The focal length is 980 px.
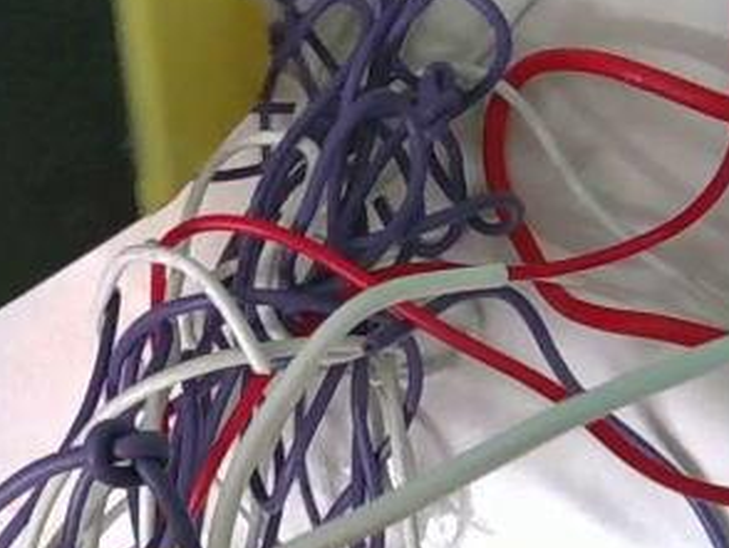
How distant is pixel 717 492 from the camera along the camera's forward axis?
13.1cm

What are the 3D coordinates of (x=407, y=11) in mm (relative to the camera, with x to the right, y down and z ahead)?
(6, -39, 146)

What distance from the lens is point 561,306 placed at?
138mm

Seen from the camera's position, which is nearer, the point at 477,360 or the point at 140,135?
the point at 140,135

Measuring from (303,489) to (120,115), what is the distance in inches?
3.05

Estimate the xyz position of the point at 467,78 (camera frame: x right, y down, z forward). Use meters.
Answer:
(0.015, -0.029, 0.147)

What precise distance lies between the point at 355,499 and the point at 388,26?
7.2 centimetres

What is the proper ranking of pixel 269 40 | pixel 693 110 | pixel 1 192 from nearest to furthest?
pixel 1 192 < pixel 693 110 < pixel 269 40

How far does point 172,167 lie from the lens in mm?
120

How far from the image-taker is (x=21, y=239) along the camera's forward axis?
110 millimetres

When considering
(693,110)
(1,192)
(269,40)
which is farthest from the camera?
(269,40)

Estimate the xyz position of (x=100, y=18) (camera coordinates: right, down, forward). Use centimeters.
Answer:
(-3.1, -3.0, 11.1)

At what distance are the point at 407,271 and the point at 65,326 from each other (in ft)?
0.28

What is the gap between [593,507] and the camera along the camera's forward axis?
0.469 feet

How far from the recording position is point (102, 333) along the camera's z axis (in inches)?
6.67

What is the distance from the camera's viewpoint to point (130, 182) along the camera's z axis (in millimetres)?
117

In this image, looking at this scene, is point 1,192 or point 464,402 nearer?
point 1,192

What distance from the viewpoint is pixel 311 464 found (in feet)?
0.54

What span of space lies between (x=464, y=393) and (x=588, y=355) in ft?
0.06

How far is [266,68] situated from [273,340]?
0.145 feet

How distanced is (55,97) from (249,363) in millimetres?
44

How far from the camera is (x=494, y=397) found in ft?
0.49
